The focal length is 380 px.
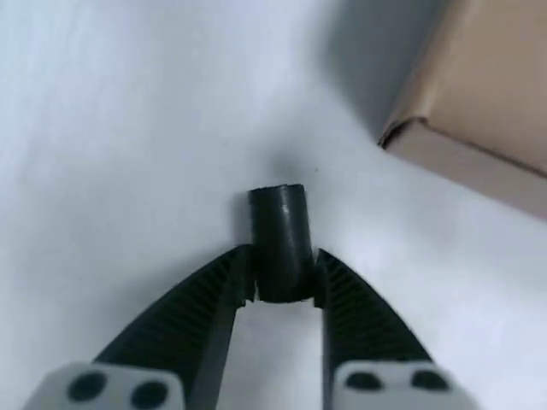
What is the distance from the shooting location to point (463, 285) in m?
0.138

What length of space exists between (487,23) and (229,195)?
0.107 metres

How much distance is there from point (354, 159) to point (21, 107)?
0.138 metres

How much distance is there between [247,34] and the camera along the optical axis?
0.146 metres

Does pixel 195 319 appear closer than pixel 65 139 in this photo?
Yes

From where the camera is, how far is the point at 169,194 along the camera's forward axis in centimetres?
15.2

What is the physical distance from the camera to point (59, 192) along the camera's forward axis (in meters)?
0.156

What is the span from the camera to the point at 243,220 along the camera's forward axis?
14.9 cm

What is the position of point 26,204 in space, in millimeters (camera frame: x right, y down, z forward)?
(-105, 0, 159)

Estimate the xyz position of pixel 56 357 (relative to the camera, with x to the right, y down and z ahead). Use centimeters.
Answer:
(-9.2, 6.3, 15.8)

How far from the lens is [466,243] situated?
5.42 inches

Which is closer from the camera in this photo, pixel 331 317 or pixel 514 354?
pixel 331 317

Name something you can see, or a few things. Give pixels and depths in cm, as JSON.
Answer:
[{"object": "brown cardboard box", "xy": [479, 95], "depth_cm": 12.8}]

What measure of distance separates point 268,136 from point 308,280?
56mm

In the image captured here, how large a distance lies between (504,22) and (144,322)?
144 mm

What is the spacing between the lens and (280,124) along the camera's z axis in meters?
0.145

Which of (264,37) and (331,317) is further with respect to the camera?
(264,37)

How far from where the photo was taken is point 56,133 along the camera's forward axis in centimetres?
15.7
